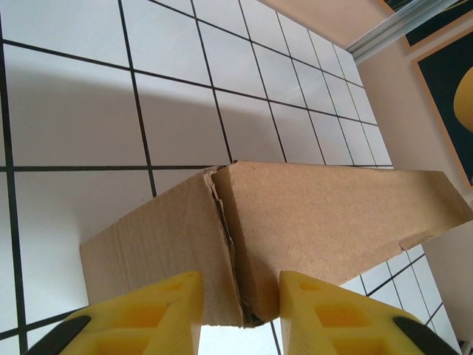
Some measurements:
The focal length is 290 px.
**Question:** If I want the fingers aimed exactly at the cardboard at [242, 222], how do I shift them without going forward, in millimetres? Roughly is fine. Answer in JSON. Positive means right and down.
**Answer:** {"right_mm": 1, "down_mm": -19}

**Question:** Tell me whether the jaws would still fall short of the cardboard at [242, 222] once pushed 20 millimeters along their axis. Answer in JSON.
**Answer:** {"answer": false}

